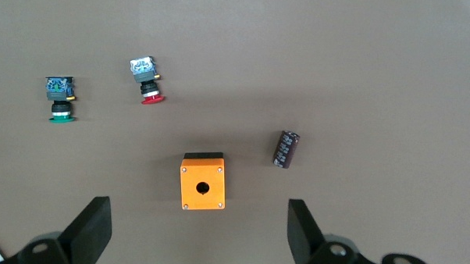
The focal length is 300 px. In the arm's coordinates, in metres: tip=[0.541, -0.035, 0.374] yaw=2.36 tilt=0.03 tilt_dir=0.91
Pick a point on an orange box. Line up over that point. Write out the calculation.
Orange box: at (201, 169)
Spot straight below the gripper: (213, 99)
Offset right in the image: about -0.019 m
Offset up in the image: about -0.107 m
Image right, in the arm's axes = (cos(yaw), sin(yaw)) = (cos(2.36), sin(2.36)) = (-0.710, 0.704)
Image up, in the arm's axes = (-sin(yaw), cos(yaw)) = (-0.704, -0.710)
Move = offset right * image right + offset up * image up = -0.019 * (-0.710, 0.704) + (-0.107) * (-0.704, -0.710) = (0.089, 0.063) m
New position = tip + move = (0.541, -0.035) + (0.089, 0.063) = (0.630, 0.028) m
Length of the move = sqrt(0.089^2 + 0.063^2) = 0.109 m
Lined up to begin with (within 0.02 m)? 0.109 >= 0.02, so no
